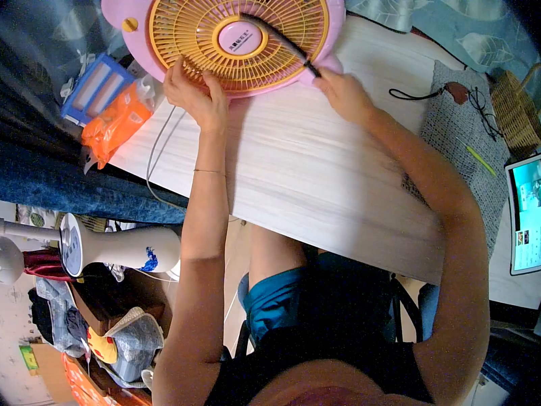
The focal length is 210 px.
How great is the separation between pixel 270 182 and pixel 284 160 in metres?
0.046

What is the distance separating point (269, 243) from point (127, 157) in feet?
1.567

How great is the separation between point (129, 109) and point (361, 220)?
56.5cm

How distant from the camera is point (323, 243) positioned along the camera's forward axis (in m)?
0.306

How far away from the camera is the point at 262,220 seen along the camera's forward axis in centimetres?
33.2

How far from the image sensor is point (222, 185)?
320 mm

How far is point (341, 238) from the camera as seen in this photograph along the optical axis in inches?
11.85

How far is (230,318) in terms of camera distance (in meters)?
1.112

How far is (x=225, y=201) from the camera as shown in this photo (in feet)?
1.059

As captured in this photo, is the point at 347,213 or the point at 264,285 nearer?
the point at 347,213

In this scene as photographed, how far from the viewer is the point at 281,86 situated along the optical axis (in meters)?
0.349

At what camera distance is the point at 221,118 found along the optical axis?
298mm

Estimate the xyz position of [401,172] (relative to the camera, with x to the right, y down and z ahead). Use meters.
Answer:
(0.215, -0.049, 0.287)

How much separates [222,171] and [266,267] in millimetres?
338

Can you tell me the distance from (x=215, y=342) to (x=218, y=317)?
0.146 ft

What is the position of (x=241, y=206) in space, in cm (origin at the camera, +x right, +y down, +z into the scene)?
(-4.8, 0.7, 34.3)

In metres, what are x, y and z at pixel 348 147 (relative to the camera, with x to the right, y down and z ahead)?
(0.130, -0.092, 0.321)

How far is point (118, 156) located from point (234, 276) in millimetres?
907

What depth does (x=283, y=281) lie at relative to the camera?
525mm
